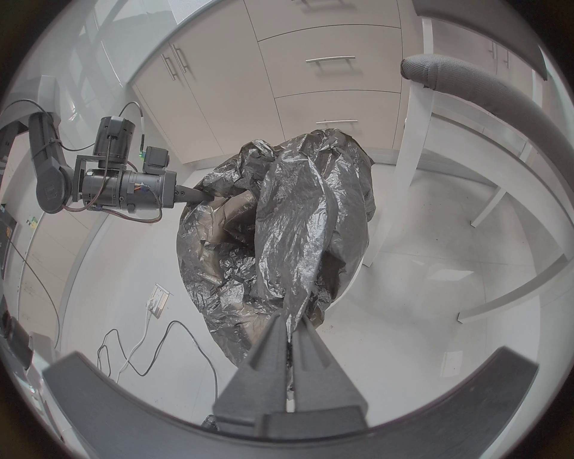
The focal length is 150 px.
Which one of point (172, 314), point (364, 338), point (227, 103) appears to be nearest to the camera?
point (364, 338)

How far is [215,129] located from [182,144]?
30.2cm

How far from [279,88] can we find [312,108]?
14.6cm

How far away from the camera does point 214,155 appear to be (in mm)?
795

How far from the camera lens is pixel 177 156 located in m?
0.849

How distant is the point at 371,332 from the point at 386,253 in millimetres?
226

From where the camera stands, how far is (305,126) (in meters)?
0.550

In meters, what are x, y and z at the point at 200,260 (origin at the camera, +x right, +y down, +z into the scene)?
(-0.119, 0.042, 0.193)

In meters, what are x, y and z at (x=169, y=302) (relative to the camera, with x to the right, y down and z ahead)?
(-0.445, 0.273, 0.463)

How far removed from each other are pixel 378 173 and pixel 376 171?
14 millimetres

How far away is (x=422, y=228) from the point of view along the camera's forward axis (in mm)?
417

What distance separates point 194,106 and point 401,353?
1.181 m

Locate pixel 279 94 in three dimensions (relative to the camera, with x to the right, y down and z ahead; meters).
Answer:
(-0.029, -0.501, 0.461)

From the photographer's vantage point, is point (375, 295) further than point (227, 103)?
No

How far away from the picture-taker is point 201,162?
3.106 feet

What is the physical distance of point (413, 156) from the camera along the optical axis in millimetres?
142

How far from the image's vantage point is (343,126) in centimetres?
50.4

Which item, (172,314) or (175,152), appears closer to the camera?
(172,314)

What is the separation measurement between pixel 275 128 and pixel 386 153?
1.626 feet

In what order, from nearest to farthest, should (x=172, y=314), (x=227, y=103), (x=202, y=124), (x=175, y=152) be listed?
(x=172, y=314), (x=227, y=103), (x=202, y=124), (x=175, y=152)

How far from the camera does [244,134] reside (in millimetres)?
646

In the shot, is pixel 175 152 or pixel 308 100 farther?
pixel 175 152

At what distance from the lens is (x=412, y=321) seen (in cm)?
29.1
